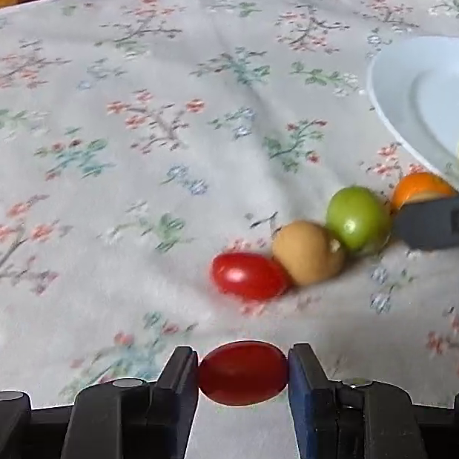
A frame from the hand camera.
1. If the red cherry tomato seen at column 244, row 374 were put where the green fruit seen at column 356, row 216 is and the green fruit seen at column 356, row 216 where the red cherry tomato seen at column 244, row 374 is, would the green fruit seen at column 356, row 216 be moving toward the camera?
yes
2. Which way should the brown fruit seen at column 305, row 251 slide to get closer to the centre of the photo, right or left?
left
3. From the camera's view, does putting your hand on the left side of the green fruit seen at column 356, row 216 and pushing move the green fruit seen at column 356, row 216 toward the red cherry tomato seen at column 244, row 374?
no
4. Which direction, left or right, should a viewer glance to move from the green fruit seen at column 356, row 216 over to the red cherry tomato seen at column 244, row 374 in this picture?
left
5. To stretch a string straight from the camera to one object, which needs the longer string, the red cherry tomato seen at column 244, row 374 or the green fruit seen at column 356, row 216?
the green fruit
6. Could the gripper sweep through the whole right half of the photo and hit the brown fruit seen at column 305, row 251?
yes
